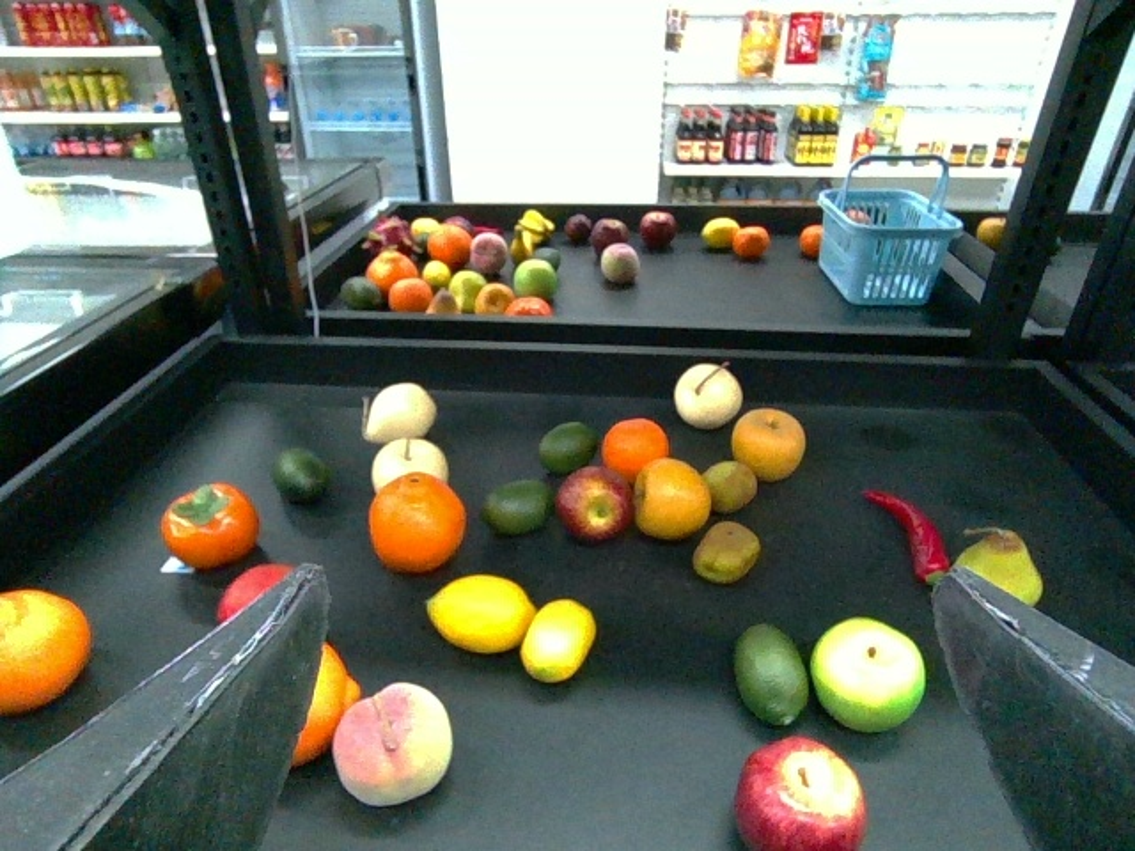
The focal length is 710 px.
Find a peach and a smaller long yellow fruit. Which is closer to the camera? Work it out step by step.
Peach: at (392, 741), depth ≈ 49.3 cm
Smaller long yellow fruit: at (559, 640), depth ≈ 59.1 cm
Compare the depths: 49.3 < 59.1
Answer: peach
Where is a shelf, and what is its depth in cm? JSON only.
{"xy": [657, 718], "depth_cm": 57.5}
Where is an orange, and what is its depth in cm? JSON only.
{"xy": [417, 522], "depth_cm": 68.8}
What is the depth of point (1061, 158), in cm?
95.0
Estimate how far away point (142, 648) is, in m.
0.640
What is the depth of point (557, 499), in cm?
76.2
